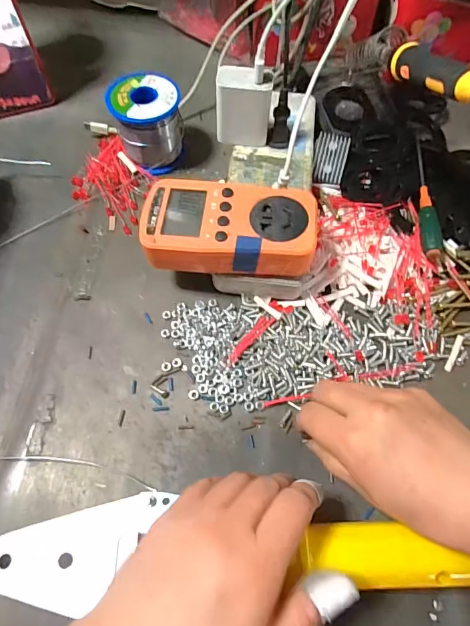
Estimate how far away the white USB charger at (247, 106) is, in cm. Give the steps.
Endpoints: (244, 66), (244, 146)
Real span ≈ 7.0 cm
Apparent span = 146 - 66 = 80 px
Focal length ≈ 390 px
Depth = focal length × real span / apparent span = 390 × 7.0 / 80 = 34.1 cm
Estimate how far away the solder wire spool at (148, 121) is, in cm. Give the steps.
Endpoints: (148, 71), (148, 170)
Real span ≈ 9.5 cm
Apparent span = 170 - 71 = 99 px
Depth = focal length × real span / apparent span = 390 × 9.5 / 99 = 37.4 cm
